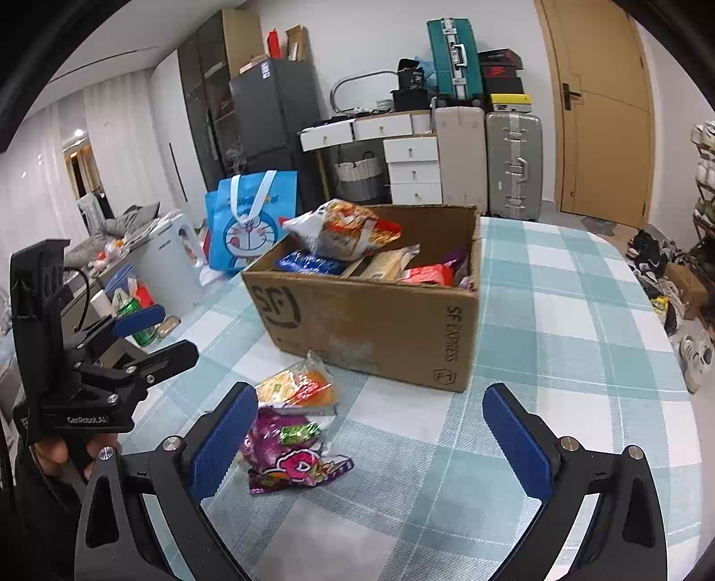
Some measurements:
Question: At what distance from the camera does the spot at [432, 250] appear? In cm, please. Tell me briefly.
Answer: Approximately 33.0 cm.

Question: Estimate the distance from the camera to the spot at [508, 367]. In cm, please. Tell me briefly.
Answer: Roughly 24.1 cm.

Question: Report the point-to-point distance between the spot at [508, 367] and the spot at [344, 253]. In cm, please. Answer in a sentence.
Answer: That's roughly 19.4 cm.

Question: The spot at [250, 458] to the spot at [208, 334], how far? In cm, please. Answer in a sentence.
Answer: It comes to 26.0 cm.

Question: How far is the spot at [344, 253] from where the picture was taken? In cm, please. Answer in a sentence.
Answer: It's about 25.4 cm away.

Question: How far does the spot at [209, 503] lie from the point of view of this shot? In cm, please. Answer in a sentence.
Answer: It's about 16.2 cm away.

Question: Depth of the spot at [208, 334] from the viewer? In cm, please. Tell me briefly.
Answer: Around 35.7 cm.

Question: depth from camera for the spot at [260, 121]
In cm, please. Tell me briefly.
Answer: 182.6 cm.

